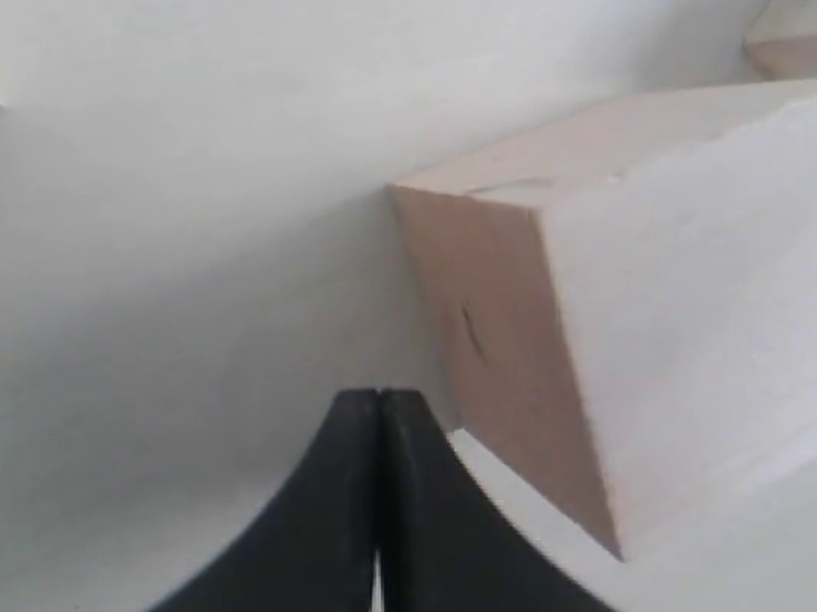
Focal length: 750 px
Input: Say whether the arm needs to shift left or right to align with the large cube at pixel (644, 268). Tell me briefly.
Output: Easy: right.
Input: Advance the TCP 7 cm along its approach direction: would it remain short of the large cube at pixel (644, 268)?
Output: No
Input: The large cube at pixel (644, 268) relative to the end effector axis, up/down, as seen from the wrist camera? Tell me briefly.
Output: Should be 1.8 cm up.
